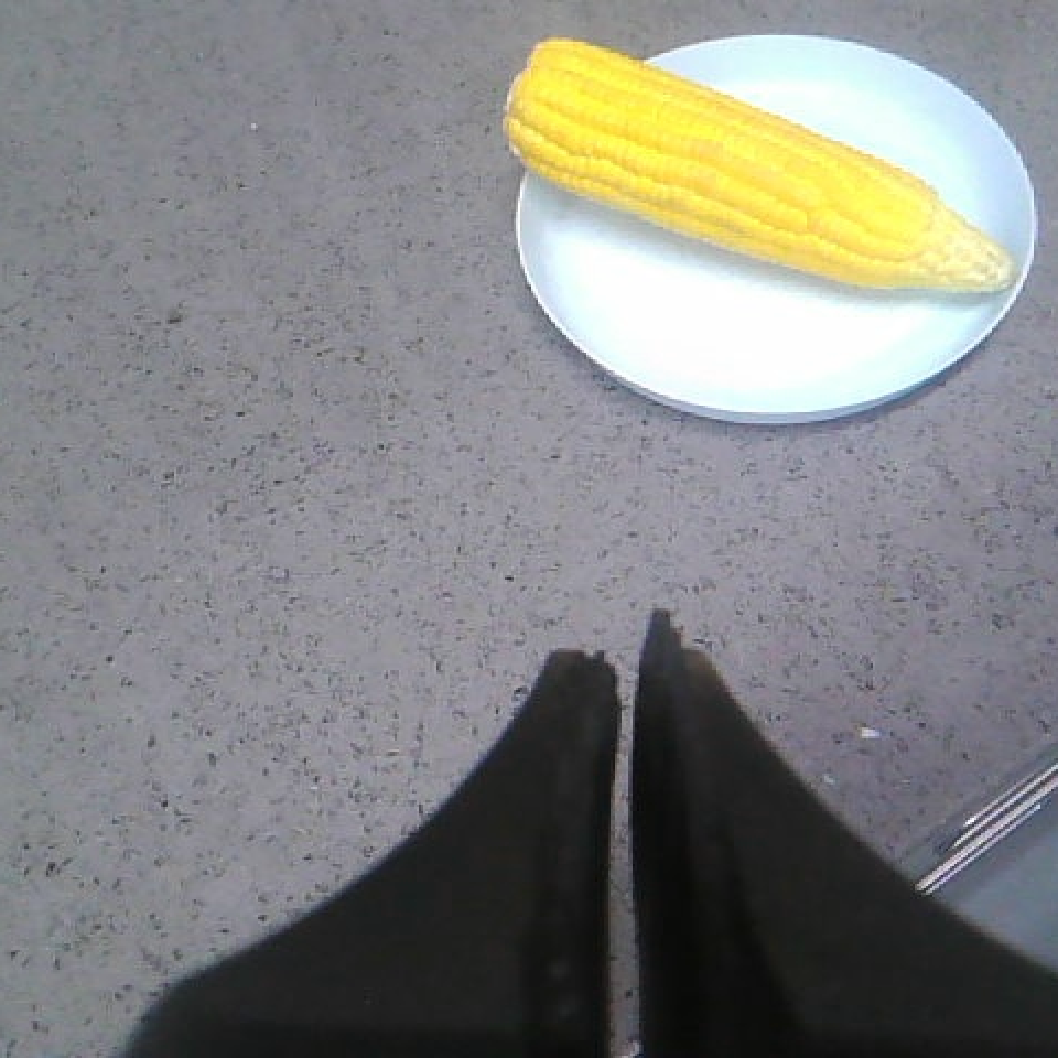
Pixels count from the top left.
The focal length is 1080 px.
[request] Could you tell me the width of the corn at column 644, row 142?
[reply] Just about 4.5 cm.
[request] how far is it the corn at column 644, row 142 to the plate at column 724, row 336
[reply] Looks like 7.0 cm.
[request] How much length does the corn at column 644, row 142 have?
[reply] It's about 18.0 cm long.
